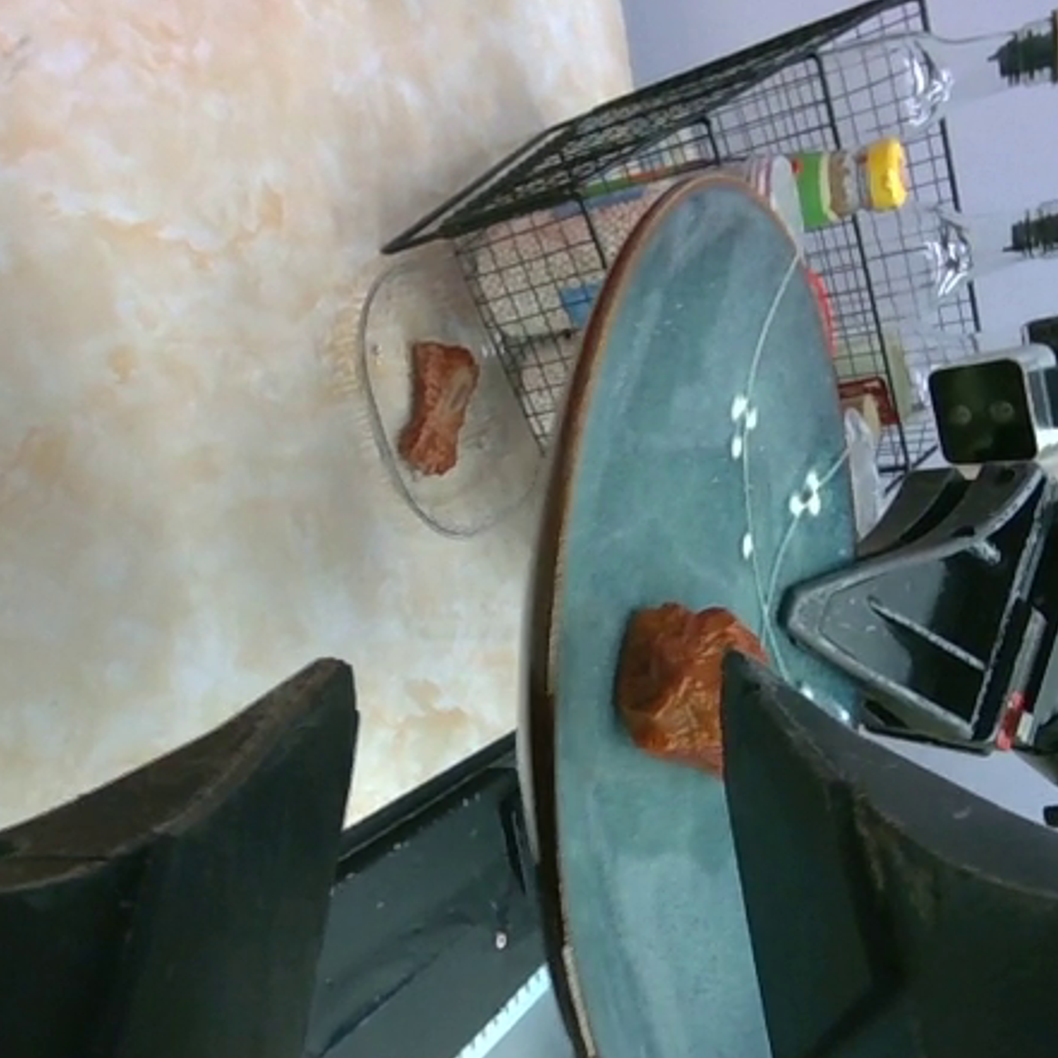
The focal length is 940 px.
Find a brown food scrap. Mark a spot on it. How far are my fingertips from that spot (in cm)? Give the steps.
Where the fingertips would meet: pixel (534, 679), depth ≈ 14.9 cm
Brown food scrap: pixel (672, 646), depth ≈ 18.3 cm
Forward = object depth − fingertip depth = 18.3 − 14.9 = 3.4 cm
Right of the fingertips ≈ 2.7 cm
Down from the fingertips ≈ -0.2 cm
Straight-line distance = √(forward² + right² + down²) = √(3.4² + 2.7² + (-0.2)²) = 4.3 cm
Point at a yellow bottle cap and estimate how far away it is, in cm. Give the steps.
Location: (886, 154)
Edge pixels: (884, 140), (889, 209)
Span in pixels = √((889 − 884)² + (209 − 140)²) = 69 px
True span ≈ 3.2 cm
Distance from the camera = focal length × true span ÷ span in pixels = 940 × 3.2 ÷ 69 = 43.6 cm
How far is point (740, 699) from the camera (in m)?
0.132
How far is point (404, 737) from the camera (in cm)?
45.7
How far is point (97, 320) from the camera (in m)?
0.335
